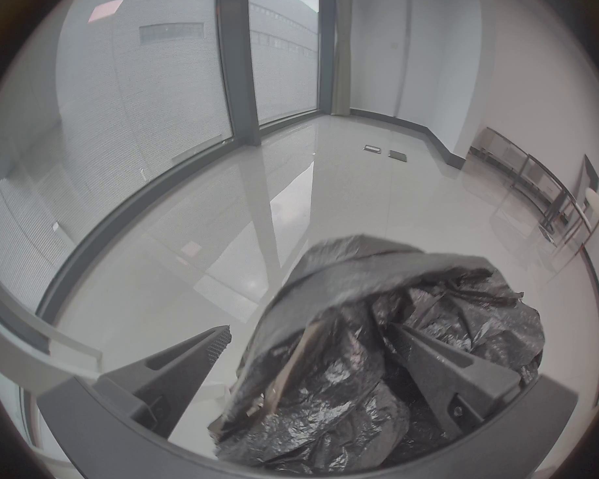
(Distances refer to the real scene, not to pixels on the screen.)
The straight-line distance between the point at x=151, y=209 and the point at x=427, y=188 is 124.2 cm.
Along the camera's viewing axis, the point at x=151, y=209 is 56.8 cm out.
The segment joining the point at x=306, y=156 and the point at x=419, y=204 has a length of 59.5 cm.
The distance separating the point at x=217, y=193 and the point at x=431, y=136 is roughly 221.6 cm.
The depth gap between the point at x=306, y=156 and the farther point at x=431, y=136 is 57.3 cm.
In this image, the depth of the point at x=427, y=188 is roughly 67.8 cm.
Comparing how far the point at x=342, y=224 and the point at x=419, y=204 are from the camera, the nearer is the point at x=342, y=224.
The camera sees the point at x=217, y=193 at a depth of 62.5 cm.
